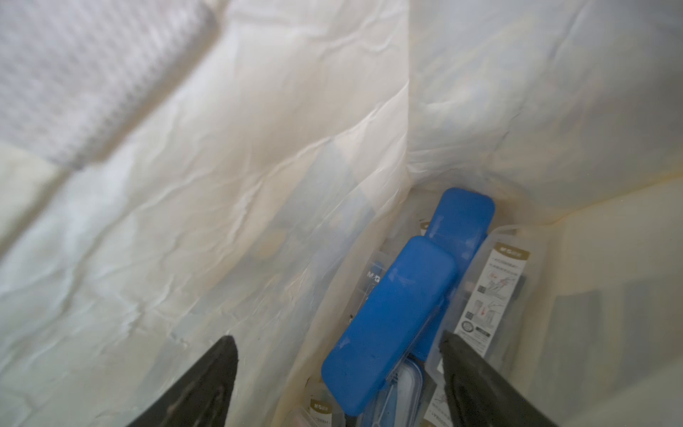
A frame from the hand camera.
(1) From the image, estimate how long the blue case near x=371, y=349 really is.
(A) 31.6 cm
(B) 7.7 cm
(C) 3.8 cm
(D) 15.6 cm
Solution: (D)
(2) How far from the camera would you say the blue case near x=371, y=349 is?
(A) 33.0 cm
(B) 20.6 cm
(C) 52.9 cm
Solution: (B)
